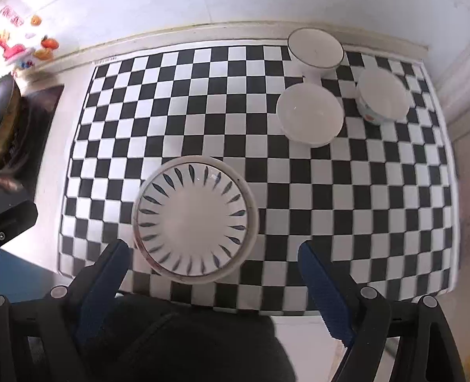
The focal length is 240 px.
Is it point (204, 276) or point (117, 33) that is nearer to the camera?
point (204, 276)

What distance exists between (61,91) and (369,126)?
2.734 feet

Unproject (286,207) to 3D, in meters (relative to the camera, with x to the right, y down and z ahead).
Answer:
(0.094, 0.031, 0.436)

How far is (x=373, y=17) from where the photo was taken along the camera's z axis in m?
0.392

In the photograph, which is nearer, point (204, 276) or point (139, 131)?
point (204, 276)

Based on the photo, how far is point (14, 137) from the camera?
17.82 inches

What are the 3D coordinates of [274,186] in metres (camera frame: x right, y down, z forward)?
(0.074, -0.008, 0.444)

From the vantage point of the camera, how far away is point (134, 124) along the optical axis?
49.6 cm

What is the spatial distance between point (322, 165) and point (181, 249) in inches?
11.95

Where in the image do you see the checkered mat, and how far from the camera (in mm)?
[175, 107], 492 mm

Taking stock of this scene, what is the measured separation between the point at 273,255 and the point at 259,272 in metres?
0.038

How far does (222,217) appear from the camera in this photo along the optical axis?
421mm

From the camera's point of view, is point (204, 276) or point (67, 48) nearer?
point (204, 276)

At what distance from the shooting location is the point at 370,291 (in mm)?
75

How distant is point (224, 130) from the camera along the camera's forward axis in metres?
0.472

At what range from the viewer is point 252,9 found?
0.434m

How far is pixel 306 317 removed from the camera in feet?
1.303

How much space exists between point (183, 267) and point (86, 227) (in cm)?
25.8
